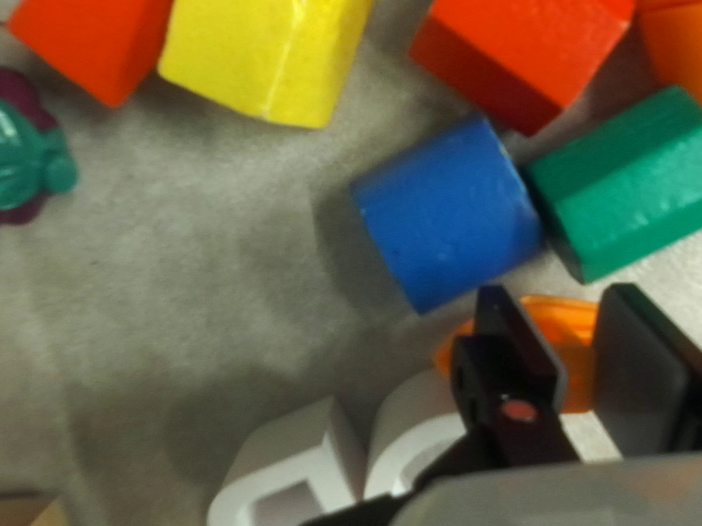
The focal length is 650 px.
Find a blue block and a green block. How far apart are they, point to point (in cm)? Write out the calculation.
Blue block: pixel (450, 217), depth ~ 16.6 cm
Green block: pixel (641, 182), depth ~ 15.5 cm
Difference across the image ~ 4.5 cm
Depth difference = 16.6 - 15.5 = 1.1 cm
Straight-line distance = sqrt(difference across the image**2 + depth difference**2) = sqrt(4.5**2 + 1.1**2) = 4.6 cm
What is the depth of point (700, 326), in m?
0.20
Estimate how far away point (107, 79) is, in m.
0.16
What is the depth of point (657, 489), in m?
0.08
